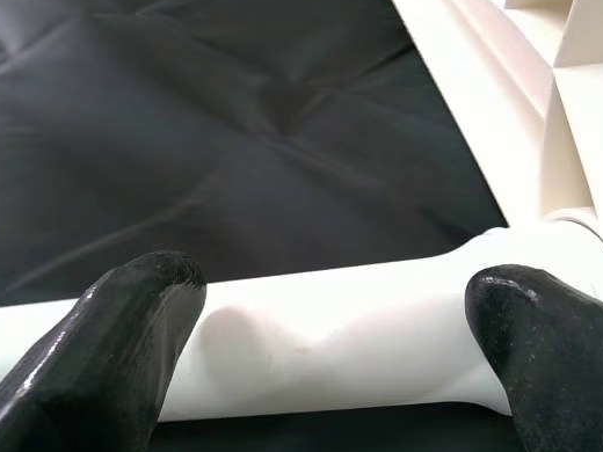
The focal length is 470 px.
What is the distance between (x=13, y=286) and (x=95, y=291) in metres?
0.100

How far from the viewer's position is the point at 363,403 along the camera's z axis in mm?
110

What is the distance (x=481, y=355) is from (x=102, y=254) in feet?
0.405

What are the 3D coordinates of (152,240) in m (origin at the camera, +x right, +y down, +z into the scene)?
(-0.052, 0.005, 0.165)

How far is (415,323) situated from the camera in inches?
4.15

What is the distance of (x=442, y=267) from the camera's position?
113 mm

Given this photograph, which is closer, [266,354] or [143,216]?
[266,354]

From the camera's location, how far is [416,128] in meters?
0.205

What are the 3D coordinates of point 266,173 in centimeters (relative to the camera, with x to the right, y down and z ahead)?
(-1.4, -2.1, 18.7)

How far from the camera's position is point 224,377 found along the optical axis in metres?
0.112

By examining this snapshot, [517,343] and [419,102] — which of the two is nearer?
[517,343]

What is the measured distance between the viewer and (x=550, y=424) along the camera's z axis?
2.79 inches

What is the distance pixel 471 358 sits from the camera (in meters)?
0.105

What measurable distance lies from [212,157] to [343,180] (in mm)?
55

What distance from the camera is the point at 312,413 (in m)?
0.122

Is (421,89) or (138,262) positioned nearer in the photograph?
(138,262)

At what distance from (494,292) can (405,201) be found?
9.0cm

